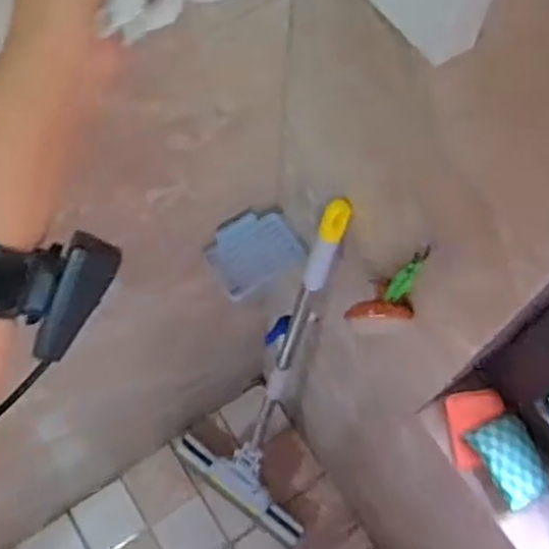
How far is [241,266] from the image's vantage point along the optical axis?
102.4 centimetres

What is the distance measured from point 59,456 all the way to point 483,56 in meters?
1.505

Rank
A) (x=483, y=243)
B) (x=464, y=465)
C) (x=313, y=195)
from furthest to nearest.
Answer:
(x=464, y=465), (x=313, y=195), (x=483, y=243)

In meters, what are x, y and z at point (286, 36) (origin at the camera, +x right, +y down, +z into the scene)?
(0.013, -0.241, 0.712)

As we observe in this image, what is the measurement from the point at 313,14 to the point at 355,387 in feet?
2.712

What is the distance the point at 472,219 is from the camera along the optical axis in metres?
0.624

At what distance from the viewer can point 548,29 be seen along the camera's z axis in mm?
423

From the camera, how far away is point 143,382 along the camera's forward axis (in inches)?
68.76

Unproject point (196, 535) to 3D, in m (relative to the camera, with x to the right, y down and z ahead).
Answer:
(-0.187, 0.613, 1.789)

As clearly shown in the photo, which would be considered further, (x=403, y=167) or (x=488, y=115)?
(x=403, y=167)

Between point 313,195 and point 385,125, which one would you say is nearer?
point 385,125

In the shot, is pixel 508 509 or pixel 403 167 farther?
pixel 508 509

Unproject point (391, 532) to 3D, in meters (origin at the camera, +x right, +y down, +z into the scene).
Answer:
(0.250, 0.545, 1.620)

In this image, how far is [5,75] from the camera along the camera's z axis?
0.347 metres

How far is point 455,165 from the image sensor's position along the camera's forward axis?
0.595 m

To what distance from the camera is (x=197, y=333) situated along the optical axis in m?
1.735

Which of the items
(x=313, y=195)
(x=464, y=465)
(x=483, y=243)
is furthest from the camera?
(x=464, y=465)

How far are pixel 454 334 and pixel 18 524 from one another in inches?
51.31

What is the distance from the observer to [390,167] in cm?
70.7

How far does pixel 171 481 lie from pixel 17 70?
1.570 m

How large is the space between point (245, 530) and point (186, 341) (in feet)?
1.550

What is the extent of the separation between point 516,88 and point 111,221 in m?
0.479

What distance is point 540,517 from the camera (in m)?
0.981
